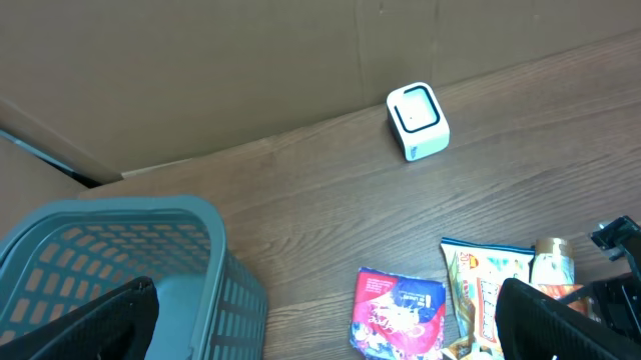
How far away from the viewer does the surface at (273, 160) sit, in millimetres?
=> 723 mm
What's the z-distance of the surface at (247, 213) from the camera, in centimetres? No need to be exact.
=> 67 cm
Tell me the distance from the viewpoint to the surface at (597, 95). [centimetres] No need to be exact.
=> 64 cm
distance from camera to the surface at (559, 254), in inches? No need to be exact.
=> 19 in
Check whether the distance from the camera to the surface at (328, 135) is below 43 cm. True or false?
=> False
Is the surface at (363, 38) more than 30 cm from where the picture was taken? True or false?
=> True
